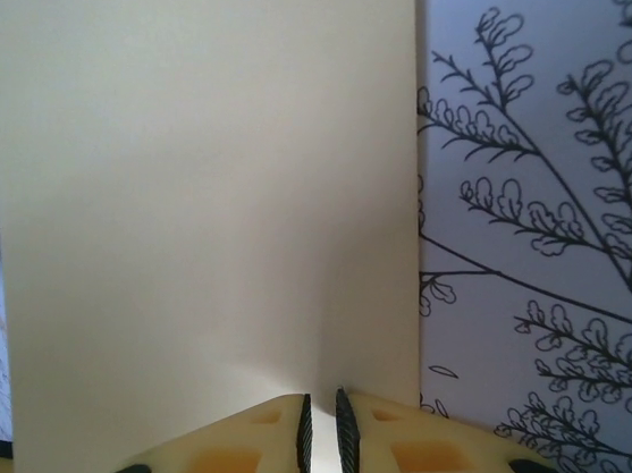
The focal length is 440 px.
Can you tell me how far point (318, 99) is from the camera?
0.07 metres

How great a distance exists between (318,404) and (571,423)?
5.0 centimetres

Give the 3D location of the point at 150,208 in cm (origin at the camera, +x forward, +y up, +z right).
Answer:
(10.6, 0.7, -3.9)

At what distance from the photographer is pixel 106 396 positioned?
125 mm

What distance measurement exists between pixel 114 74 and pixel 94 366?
7.9 centimetres

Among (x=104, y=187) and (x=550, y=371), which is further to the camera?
(x=104, y=187)

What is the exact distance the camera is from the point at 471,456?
2.54 inches

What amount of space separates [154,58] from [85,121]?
0.03 metres

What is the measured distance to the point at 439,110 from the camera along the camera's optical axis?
2.39 inches

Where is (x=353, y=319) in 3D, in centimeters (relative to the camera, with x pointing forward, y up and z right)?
(8.2, -1.5, 0.7)

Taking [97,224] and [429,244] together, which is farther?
[97,224]

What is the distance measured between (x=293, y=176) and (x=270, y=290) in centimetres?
2.6

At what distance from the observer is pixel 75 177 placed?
0.11 m

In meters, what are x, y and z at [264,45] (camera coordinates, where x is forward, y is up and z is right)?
(0.075, 0.032, -0.009)

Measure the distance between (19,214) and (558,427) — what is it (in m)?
0.14

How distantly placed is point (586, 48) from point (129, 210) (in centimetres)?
9.8

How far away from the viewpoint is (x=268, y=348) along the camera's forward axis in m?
0.10

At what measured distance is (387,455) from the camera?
0.209 ft

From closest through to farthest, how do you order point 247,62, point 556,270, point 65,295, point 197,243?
1. point 556,270
2. point 247,62
3. point 197,243
4. point 65,295

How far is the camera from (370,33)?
0.06 metres

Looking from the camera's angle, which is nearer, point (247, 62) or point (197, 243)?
point (247, 62)

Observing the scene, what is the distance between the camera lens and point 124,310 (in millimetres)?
116

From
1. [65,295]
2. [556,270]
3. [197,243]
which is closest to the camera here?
[556,270]
